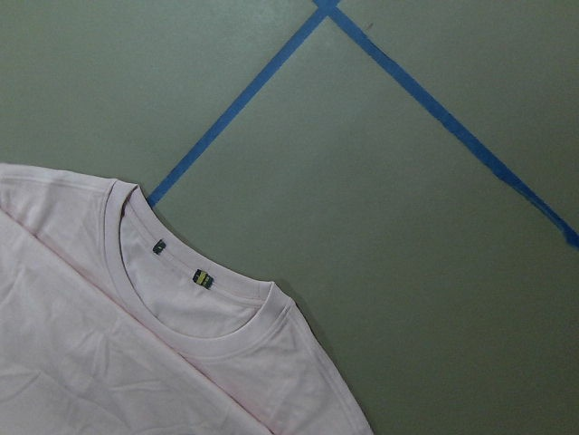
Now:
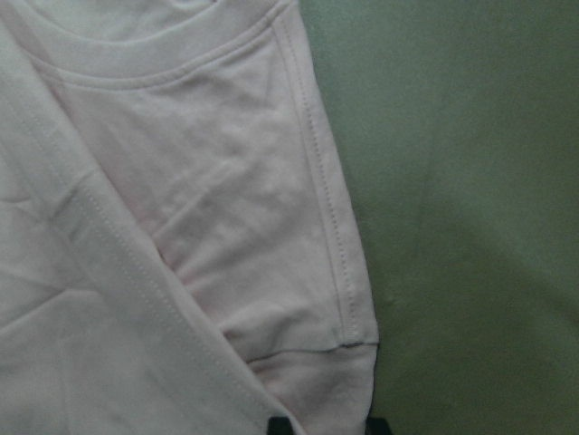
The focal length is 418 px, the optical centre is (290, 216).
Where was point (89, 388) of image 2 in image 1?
out of view
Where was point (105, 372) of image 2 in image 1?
out of view
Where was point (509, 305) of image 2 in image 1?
out of view
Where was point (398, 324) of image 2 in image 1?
out of view
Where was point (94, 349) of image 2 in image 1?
out of view
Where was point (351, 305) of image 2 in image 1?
out of view
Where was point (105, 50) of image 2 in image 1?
[215, 339]
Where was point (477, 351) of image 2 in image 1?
out of view
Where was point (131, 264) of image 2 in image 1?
out of view
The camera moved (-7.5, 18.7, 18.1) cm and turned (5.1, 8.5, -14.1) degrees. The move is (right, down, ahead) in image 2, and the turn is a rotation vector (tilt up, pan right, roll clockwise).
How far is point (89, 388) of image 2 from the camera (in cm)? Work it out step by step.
Same point in image 1: out of view, so can't triangulate
Depth ≈ 15.9 cm
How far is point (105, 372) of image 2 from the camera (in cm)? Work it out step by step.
Same point in image 1: out of view, so can't triangulate
Depth ≈ 15.9 cm
